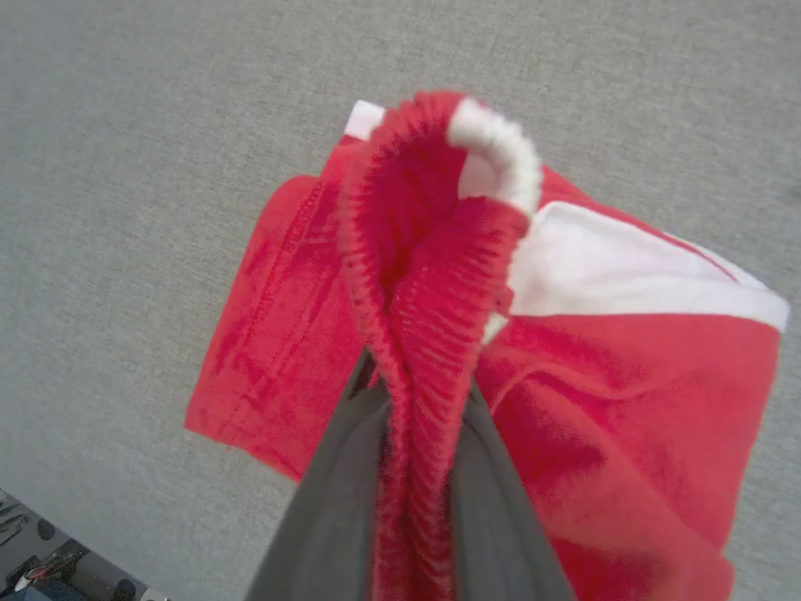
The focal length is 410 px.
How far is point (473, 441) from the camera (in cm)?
7.4
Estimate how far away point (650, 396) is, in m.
0.140
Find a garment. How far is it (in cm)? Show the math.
Pixel: (623, 336)
Endpoints: (251, 238), (726, 539)
Apparent size = sqrt((726 - 251)**2 + (539 - 238)**2) = 562 px
True size ~ 20.5 cm
Depth = focal length * true size / apparent size = 410 * 20.5 / 562 = 15.0 cm
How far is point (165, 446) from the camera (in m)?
0.180
